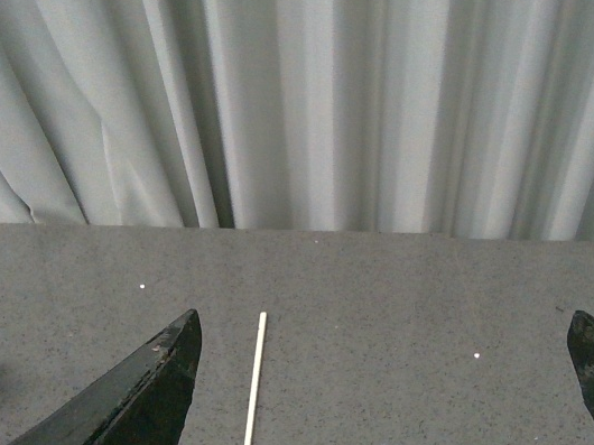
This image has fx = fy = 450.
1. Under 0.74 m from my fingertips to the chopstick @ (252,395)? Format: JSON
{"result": true}
